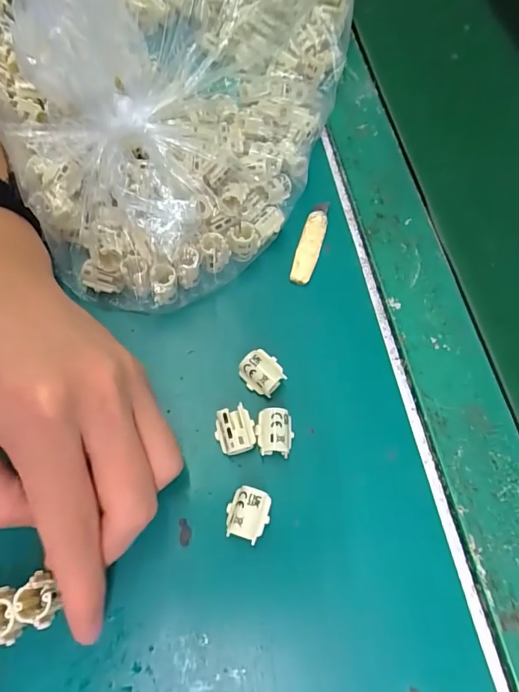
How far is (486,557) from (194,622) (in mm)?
140

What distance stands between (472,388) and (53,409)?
0.687ft

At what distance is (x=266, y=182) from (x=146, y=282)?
0.096 metres

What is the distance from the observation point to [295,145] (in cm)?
28.4

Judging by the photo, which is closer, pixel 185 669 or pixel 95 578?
pixel 95 578

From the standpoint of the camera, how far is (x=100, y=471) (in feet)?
0.539

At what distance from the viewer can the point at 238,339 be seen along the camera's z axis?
244 mm

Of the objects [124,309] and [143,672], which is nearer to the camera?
[143,672]

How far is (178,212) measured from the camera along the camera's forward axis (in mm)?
210

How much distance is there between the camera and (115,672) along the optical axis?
0.595ft

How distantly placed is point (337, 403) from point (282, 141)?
0.168 meters

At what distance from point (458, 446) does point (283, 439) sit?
9.4cm

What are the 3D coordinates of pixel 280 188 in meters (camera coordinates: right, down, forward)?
(0.013, -0.098, 0.271)

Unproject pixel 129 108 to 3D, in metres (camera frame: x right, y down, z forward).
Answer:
(-0.061, -0.112, 0.205)

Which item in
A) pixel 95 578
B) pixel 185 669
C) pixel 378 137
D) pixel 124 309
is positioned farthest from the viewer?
pixel 378 137

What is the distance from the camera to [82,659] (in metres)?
0.182

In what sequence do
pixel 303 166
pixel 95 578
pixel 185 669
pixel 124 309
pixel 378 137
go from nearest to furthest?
pixel 95 578, pixel 185 669, pixel 124 309, pixel 303 166, pixel 378 137

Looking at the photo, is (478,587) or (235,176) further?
(235,176)

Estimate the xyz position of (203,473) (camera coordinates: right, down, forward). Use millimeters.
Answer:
(-28, 63, 216)

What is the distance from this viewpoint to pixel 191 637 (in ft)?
0.628

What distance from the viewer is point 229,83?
0.313 metres

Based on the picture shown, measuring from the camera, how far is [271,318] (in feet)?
0.820

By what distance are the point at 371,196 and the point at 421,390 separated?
13.4 centimetres
